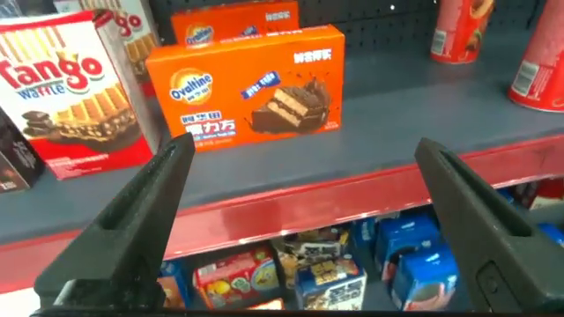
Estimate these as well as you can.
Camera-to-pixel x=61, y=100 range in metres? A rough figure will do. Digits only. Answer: 0.24
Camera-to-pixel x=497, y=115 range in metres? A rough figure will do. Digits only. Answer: 0.32
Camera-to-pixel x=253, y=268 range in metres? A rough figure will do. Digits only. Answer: 0.56
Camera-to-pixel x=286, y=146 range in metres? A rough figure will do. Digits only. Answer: 0.30
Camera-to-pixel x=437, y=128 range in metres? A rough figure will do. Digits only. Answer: 0.31
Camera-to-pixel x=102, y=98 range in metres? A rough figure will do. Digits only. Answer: 0.25
